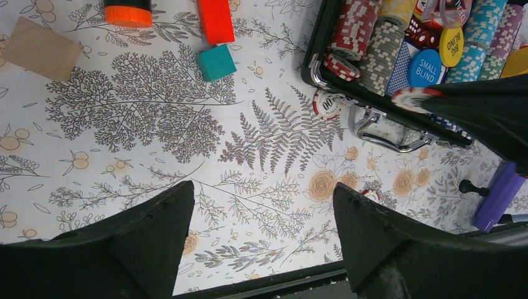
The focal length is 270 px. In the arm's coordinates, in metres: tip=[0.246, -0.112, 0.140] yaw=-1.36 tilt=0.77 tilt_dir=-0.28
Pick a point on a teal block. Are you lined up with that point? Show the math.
Teal block: at (213, 59)
Spot straight below the gripper: (208, 146)
Error right in the image ≈ 0.002 m
Error up in the image ≈ 0.079 m
Image right, in the arm's axes = (cos(yaw), sin(yaw)) = (cos(-1.36), sin(-1.36)) = (0.209, -0.978)
Image up, in the arm's axes = (-sin(yaw), cos(yaw)) = (0.978, 0.209)
Move = error right × image right + error up × image up = 0.002 × (0.209, -0.978) + 0.079 × (0.978, 0.209) = (0.078, 0.015) m
New position = tip + move = (0.246, -0.112) + (0.078, 0.015) = (0.324, -0.097) m
Length of the move = √(0.078² + 0.015²) = 0.079 m
Lined up (within 0.02 m)? 0.079 ≥ 0.02, so no
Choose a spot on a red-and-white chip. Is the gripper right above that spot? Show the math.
Red-and-white chip: at (410, 96)
Spot straight below the gripper: (208, 146)
Error right in the image ≈ 0.122 m
Error up in the image ≈ 0.049 m
Image right, in the arm's axes = (cos(yaw), sin(yaw)) = (cos(-1.36), sin(-1.36)) = (0.209, -0.978)
Image up, in the arm's axes = (-sin(yaw), cos(yaw)) = (0.978, 0.209)
Move = error right × image right + error up × image up = 0.122 × (0.209, -0.978) + 0.049 × (0.978, 0.209) = (0.073, -0.109) m
New position = tip + move = (0.246, -0.112) + (0.073, -0.109) = (0.319, -0.221) m
Length of the move = √(0.073² + (-0.109)²) = 0.131 m
Lined up (within 0.02 m)? 0.131 ≥ 0.02, so no
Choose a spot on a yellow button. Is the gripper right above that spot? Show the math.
Yellow button: at (451, 38)
Spot straight below the gripper: (208, 146)
Error right in the image ≈ 0.286 m
Error up in the image ≈ 0.116 m
Image right, in the arm's axes = (cos(yaw), sin(yaw)) = (cos(-1.36), sin(-1.36)) = (0.209, -0.978)
Image up, in the arm's axes = (-sin(yaw), cos(yaw)) = (0.978, 0.209)
Move = error right × image right + error up × image up = 0.286 × (0.209, -0.978) + 0.116 × (0.978, 0.209) = (0.173, -0.255) m
New position = tip + move = (0.246, -0.112) + (0.173, -0.255) = (0.419, -0.367) m
Length of the move = √(0.173² + (-0.255)²) = 0.308 m
Lined up (within 0.02 m)? 0.308 ≥ 0.02, so no
